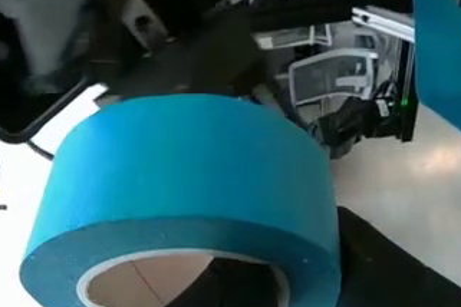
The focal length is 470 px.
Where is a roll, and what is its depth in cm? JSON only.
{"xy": [190, 182], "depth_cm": 7.6}
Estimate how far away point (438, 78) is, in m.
0.482
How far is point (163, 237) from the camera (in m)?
0.078
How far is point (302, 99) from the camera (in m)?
3.472
